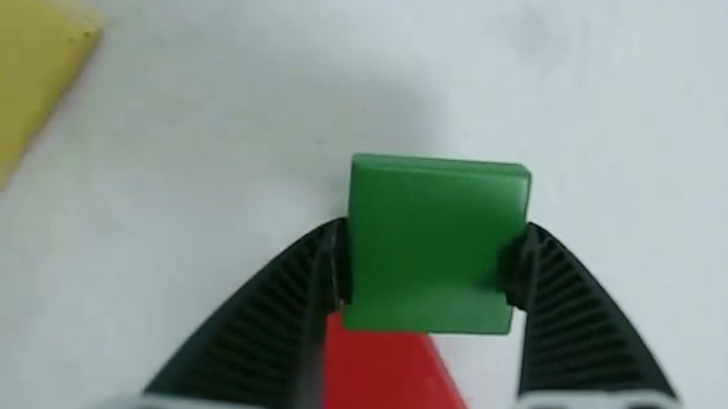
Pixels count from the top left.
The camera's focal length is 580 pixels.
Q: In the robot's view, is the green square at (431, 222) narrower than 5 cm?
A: Yep.
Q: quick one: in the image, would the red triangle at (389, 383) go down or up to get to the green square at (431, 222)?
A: Up.
